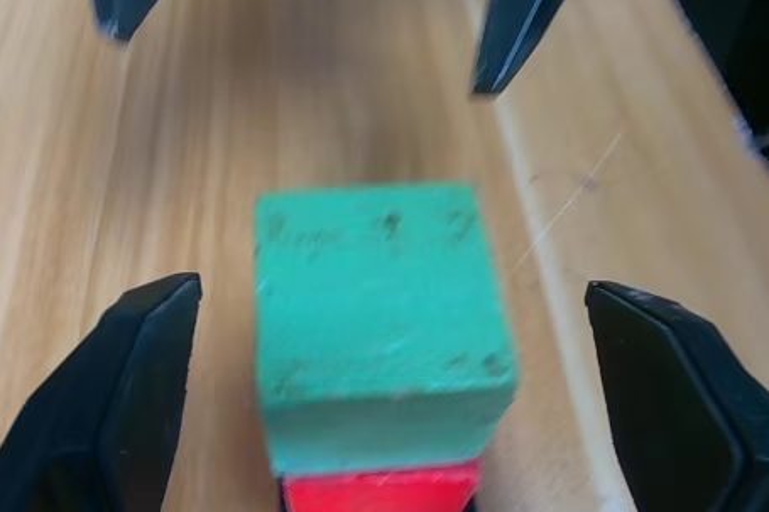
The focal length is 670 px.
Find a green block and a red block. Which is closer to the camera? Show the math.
Green block: pixel (386, 354), depth ≈ 10.8 cm
Red block: pixel (430, 495), depth ≈ 14.0 cm
Depths: 10.8 < 14.0
Closer to the camera: green block
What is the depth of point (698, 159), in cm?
25.5
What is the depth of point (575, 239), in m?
0.230
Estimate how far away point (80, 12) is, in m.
0.289
